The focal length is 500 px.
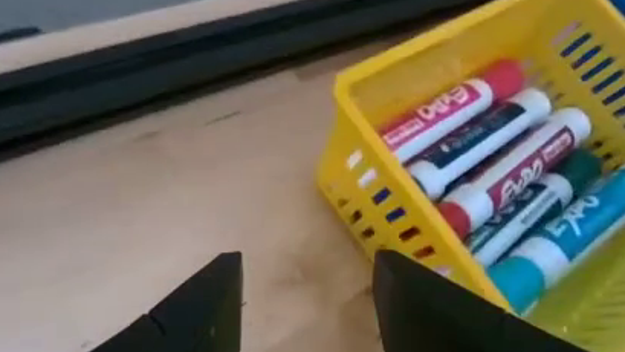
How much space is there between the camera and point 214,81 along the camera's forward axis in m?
0.20

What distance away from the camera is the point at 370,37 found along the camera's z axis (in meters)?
0.24

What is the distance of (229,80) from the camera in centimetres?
20.1

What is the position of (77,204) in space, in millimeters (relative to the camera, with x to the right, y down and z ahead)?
(-78, 9, 157)

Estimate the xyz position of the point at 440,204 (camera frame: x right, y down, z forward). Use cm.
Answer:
(4.6, 1.0, 18.6)

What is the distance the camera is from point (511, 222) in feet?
0.61

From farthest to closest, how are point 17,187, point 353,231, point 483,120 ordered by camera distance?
point 483,120 → point 353,231 → point 17,187

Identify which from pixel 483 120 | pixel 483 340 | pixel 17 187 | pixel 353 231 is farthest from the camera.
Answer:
pixel 483 120

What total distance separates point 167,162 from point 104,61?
0.04 m

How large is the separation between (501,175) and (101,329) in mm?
156

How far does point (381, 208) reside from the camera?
0.529 feet

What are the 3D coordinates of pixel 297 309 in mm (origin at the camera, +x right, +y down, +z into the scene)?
(-6, 46, 171)

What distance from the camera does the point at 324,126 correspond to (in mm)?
210

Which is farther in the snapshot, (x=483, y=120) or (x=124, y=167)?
(x=483, y=120)

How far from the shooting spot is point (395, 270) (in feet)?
0.32

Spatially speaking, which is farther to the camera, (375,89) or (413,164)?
(413,164)

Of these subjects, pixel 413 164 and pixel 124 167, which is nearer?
pixel 124 167

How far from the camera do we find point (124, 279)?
0.15 m

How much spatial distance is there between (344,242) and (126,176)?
8.4cm

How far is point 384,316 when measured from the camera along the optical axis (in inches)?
3.97

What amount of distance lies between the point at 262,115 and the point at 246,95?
1.1 centimetres

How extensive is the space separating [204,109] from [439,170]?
0.09 meters

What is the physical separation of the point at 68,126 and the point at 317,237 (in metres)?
0.10
